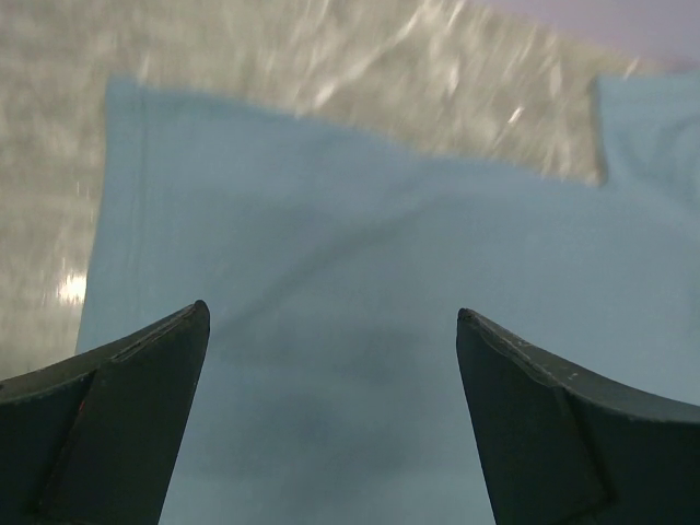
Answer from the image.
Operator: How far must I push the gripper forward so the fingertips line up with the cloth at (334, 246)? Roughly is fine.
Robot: Approximately 11 centimeters
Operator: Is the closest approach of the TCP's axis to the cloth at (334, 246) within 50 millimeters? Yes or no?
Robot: No
